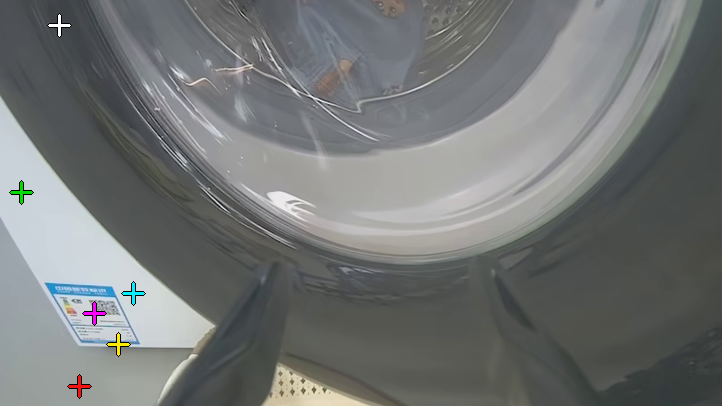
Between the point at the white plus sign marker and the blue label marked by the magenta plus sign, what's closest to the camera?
The point at the white plus sign marker.
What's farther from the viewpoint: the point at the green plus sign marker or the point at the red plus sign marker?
The point at the red plus sign marker.
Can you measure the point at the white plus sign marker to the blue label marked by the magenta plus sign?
~31.5 cm.
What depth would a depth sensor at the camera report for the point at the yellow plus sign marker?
~52.3 cm.
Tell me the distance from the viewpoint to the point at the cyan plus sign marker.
~46.4 cm.
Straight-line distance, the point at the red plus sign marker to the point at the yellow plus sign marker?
~6.4 cm.
